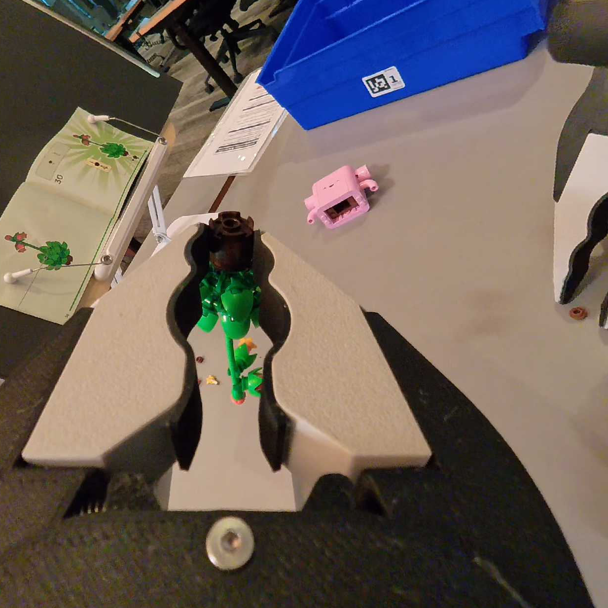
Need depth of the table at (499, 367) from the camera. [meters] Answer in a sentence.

From the viewpoint of this photo, the table at (499, 367) is 0.289 m away.

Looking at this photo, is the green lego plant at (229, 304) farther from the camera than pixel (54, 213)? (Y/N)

N

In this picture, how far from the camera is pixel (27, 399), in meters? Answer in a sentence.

The distance from the camera to pixel (27, 399) is 0.067 m.

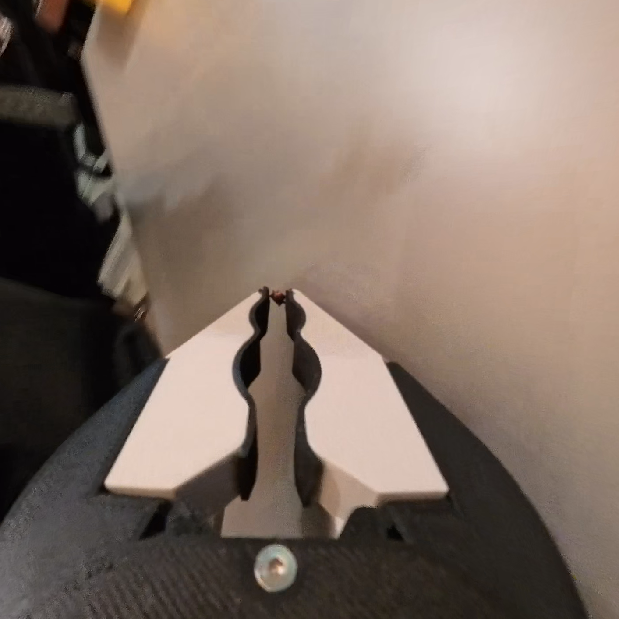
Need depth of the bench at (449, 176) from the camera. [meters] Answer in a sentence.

From the viewpoint of this photo, the bench at (449, 176) is 0.132 m away.

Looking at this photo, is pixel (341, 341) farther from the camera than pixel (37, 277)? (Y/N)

N

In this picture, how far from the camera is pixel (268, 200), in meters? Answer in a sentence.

The distance from the camera to pixel (268, 200) is 0.196 m.

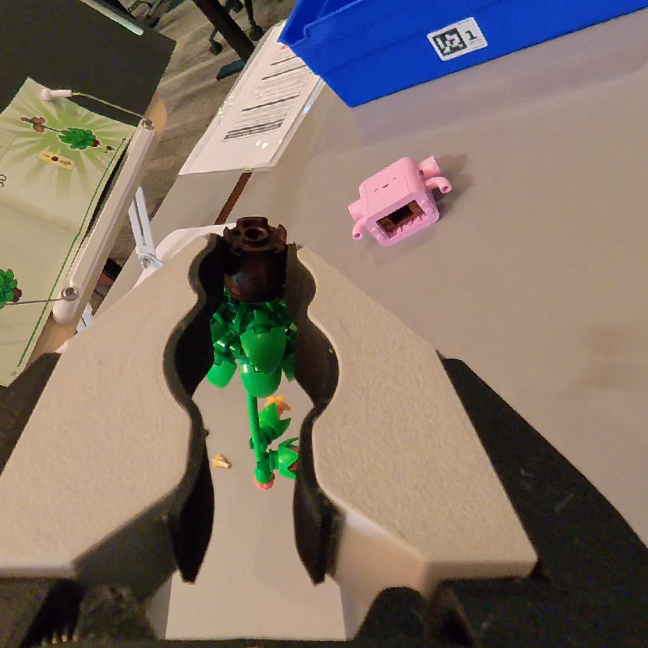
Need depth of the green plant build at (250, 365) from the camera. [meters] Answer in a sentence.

From the viewpoint of this photo, the green plant build at (250, 365) is 0.147 m away.

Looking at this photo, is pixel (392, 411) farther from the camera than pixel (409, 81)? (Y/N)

N

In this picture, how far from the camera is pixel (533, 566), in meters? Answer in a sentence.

The distance from the camera to pixel (533, 566) is 0.068 m.

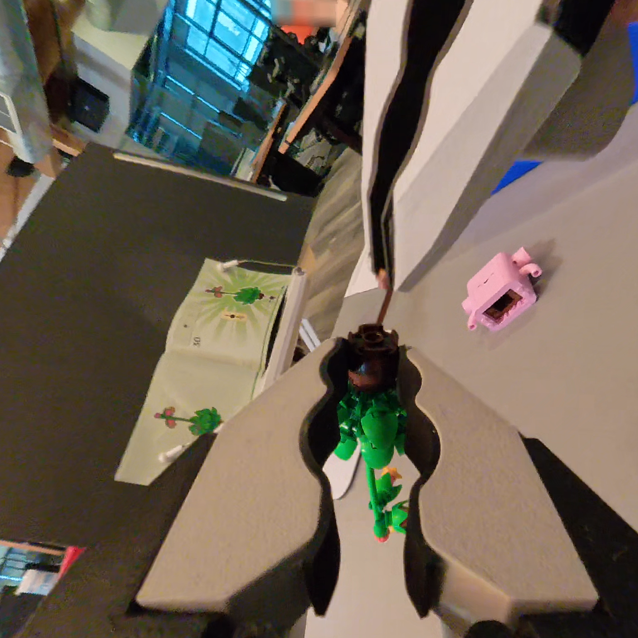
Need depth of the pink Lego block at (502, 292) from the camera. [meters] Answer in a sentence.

From the viewpoint of this photo, the pink Lego block at (502, 292) is 0.365 m away.

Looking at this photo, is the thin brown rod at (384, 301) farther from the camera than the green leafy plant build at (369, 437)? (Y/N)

Y

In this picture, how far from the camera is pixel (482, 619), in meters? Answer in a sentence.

The distance from the camera to pixel (482, 619) is 0.058 m.

